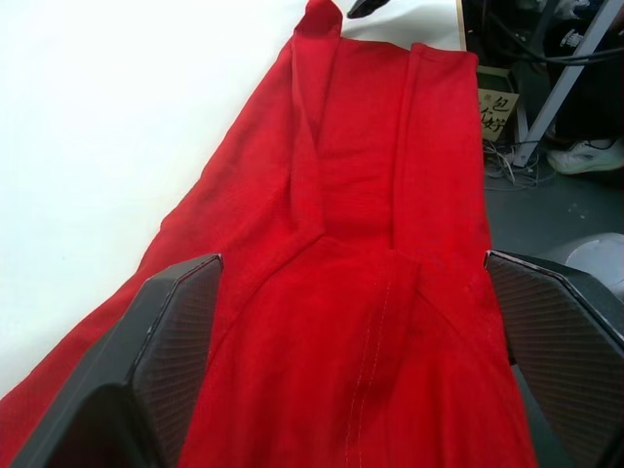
<question>Tell me which of point column 341, row 382 and point column 260, row 254 sits nearer to the lens.</question>
<answer>point column 341, row 382</answer>
<question>What's the distance from my viewpoint to point column 166, row 243? Measure in cm.</question>
<answer>19.7 cm</answer>
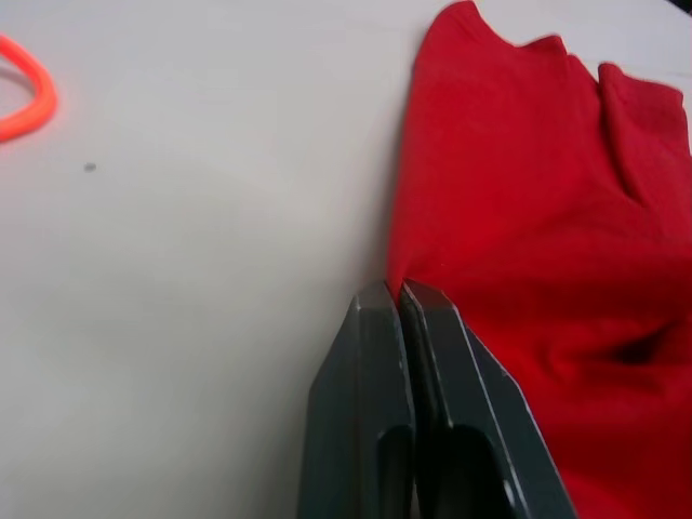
<question>Tell me which of point column 523, row 103 and point column 528, row 324 sits nearer to the lens.</question>
<answer>point column 528, row 324</answer>
<question>What's the distance from my viewpoint to point column 580, row 161? Measure in cm.</question>
<answer>18.6 cm</answer>
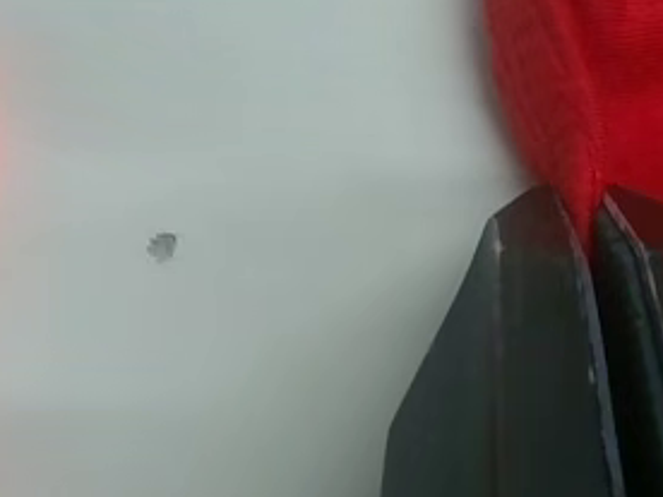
<question>What's the distance from my viewpoint to point column 654, row 464? Measure in cm.</question>
<answer>6.1 cm</answer>
